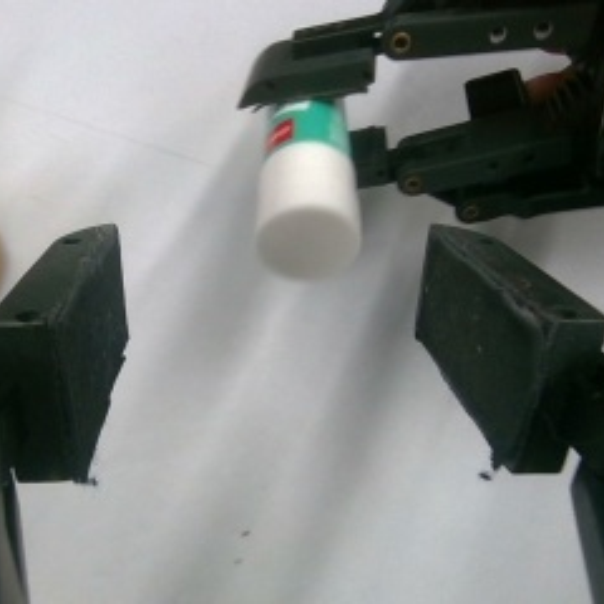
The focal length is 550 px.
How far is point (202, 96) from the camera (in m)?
0.261
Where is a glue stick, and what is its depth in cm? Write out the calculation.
Location: (313, 147)
Edges: (260, 190), (356, 190)
Size in the image = 356 - 260 = 96 px
Physical size ~ 2.5 cm
Distance = focal length * physical size / size in the image = 550 * 2.5 / 96 = 14.3 cm
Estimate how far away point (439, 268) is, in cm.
10.2
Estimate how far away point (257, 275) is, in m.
0.218
